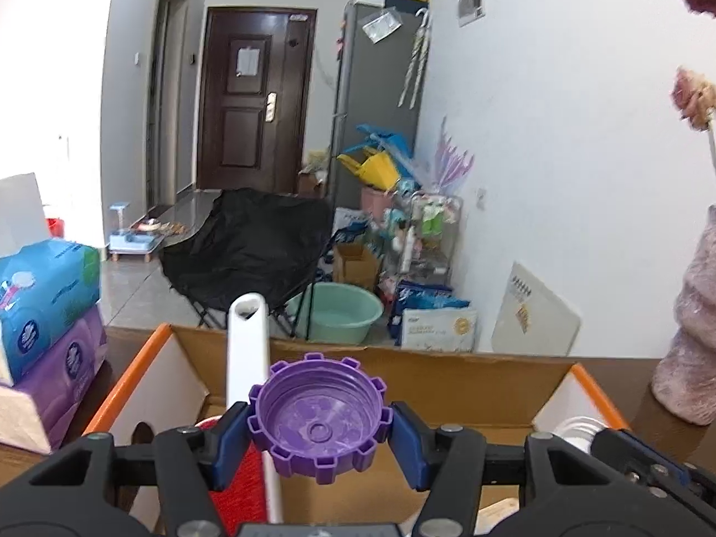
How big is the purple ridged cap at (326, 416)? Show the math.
Real span ≈ 4.5 cm
Edge pixels: (252, 437), (383, 400)
Span in pixels = √((383 − 252)² + (437 − 400)²) = 136 px
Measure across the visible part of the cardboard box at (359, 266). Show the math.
Real span ≈ 23.8 cm
Edge pixels: (334, 262), (378, 269)
Span in pixels = √((378 − 334)² + (269 − 262)²) = 45 px
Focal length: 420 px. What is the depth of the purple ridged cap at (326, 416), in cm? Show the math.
Distance from the camera = focal length × real span / span in pixels = 420 × 4.5 / 136 = 13.9 cm
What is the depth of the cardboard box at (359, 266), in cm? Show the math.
Distance from the camera = focal length × real span / span in pixels = 420 × 23.8 / 45 = 222.1 cm
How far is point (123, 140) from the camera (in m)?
2.44
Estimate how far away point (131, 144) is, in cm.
260.1
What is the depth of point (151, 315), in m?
1.90
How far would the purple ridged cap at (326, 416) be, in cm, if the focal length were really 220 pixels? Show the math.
Distance from the camera = focal length × real span / span in pixels = 220 × 4.5 / 136 = 7.3 cm
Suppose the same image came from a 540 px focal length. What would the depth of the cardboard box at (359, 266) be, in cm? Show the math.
Distance from the camera = focal length × real span / span in pixels = 540 × 23.8 / 45 = 285.6 cm
